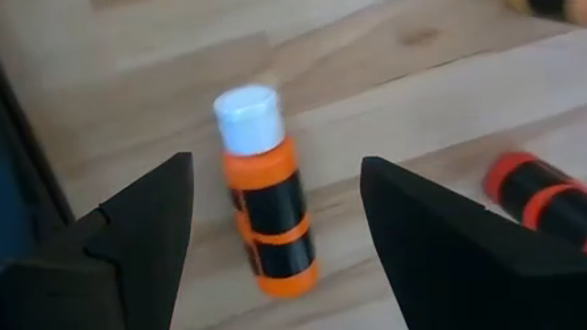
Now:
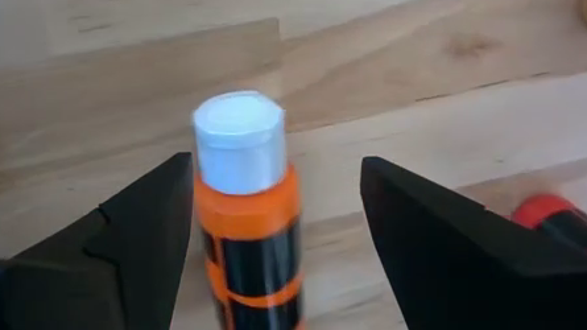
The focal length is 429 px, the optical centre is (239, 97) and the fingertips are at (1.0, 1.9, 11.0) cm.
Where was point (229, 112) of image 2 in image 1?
[239, 98]
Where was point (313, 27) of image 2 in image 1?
[292, 34]
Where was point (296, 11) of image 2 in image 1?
[278, 24]
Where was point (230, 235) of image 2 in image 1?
[248, 187]
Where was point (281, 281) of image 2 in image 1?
[292, 221]
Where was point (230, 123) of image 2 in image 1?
[239, 103]
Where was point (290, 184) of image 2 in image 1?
[289, 145]
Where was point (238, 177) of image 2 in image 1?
[249, 141]
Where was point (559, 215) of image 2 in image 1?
[524, 166]
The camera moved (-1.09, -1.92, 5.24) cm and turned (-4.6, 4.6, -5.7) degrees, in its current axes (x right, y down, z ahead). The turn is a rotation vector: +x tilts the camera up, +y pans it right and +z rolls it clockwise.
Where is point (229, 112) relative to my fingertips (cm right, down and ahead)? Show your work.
Match in image 1: (239, 98)
Lens distortion: small
With the camera's turn undone = (239, 98) rotated by (4.6, -4.6, 5.7) degrees = (206, 62)
Parallax in y = 62 - 112 = -50 px
Pixels from centre = 62 - 97 = -35 px
Depth = (focal length * move down - pixels from centre * move ahead) / parallax = (429 * (-1.92) - (-35) * 5.24) / (-50) = (-823.68 - (-183.4)) / (-50) = -640.28 / (-50) = 12.8 cm
Right of the camera = (x - centre x) * depth / focal length = (229 - 239) * 12.8 / 429 = -0.3 cm
Down from the camera = (y - centre y) * depth / focal length = (112 - 97) * 12.8 / 429 = 0.4 cm
Offset = (right, down, depth) - fingertips = (-0.3, 0.4, 12.8) - (1.0, 1.9, 11.0) = (-1.3, -1.5, 1.8) cm
Is that point where the fingertips would close? no
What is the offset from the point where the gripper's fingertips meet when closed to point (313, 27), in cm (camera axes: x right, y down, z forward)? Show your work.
Match in image 1: (292, 34)
Lens distortion: small
With the camera's turn undone = (292, 34) rotated by (4.6, -4.6, 5.7) degrees = (266, 3)
Parallax in x = 266 - 313 = -47 px
Pixels from centre = 266 - 239 = 27 px
Depth = (focal length * move right - pixels from centre * move ahead) / parallax = (429 * (-1.09) - 27 * 5.24) / (-47) = (-467.61 - 141.48) / (-47) = -609.09 / (-47) = 13.0 cm
Right of the camera = (x - centre x) * depth / focal length = (313 - 239) * 13.0 / 429 = 2.2 cm
Down from the camera = (y - centre y) * depth / focal length = (27 - 97) * 13.0 / 429 = -2.1 cm
Offset = (right, down, depth) - fingertips = (2.2, -2.1, 13.0) - (1.0, 1.9, 11.0) = (1.2, -4.0, 2.0) cm
Is that point where the fingertips would close? no
